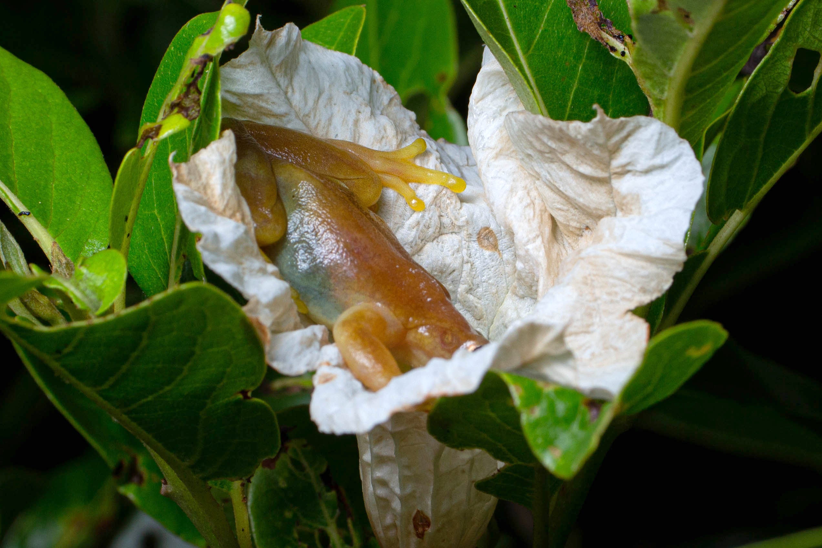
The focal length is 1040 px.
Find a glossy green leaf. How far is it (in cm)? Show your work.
Pixel: (159, 172)
Edges: (147, 293), (191, 20)
Apparent size = √((191 − 147)² + (293 − 20)²) = 277 px
Physical size ≈ 3.1 cm
Depth = focal length × physical size / apparent size = 1040 × 3.1 / 277 = 11.6 cm
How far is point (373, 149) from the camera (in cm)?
12.3
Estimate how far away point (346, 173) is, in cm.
12.0
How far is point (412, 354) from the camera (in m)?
0.112
